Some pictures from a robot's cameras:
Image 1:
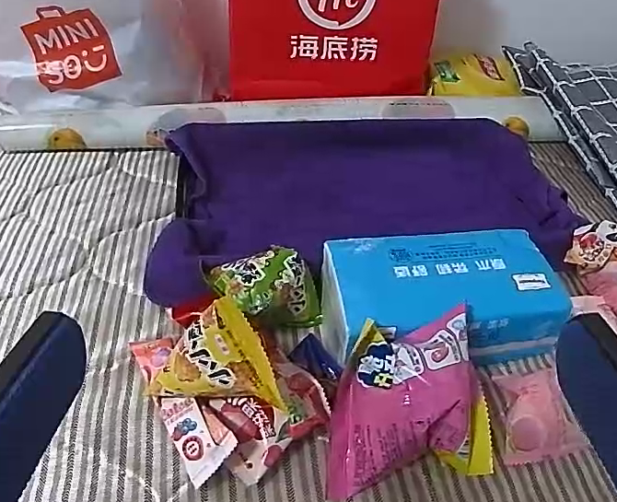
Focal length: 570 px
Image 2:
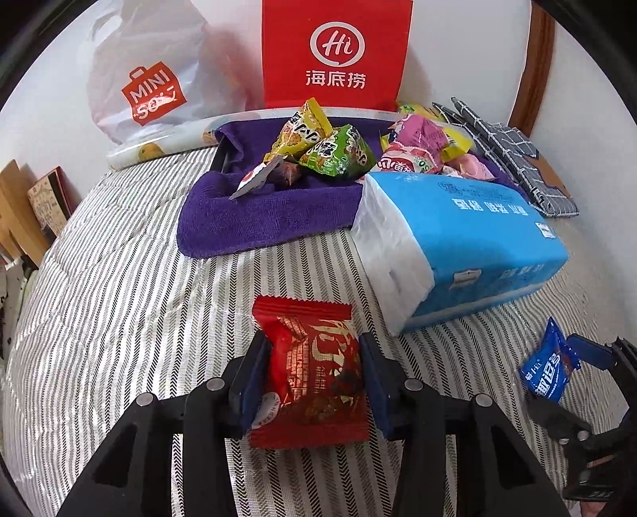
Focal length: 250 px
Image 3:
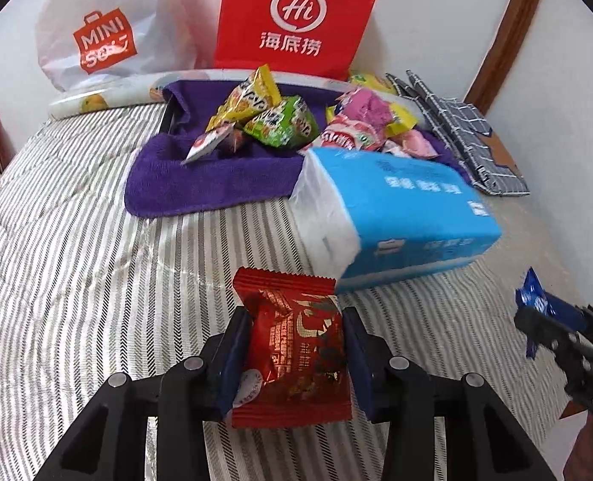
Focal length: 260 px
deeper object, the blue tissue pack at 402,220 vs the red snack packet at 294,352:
the blue tissue pack
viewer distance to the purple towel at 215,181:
7 inches
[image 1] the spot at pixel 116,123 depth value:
21 inches
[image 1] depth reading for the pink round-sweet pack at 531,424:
12 inches
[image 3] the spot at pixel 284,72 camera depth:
14 inches
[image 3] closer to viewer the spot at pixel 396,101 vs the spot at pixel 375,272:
the spot at pixel 375,272
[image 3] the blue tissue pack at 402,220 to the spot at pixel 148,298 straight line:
6 inches
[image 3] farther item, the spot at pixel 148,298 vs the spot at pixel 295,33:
the spot at pixel 295,33
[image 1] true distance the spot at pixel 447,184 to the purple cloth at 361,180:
3 inches
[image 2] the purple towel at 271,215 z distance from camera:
6 inches
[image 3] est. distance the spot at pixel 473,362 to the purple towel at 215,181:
9 inches
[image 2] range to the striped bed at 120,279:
6 inches
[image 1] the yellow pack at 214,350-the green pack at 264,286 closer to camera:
the yellow pack
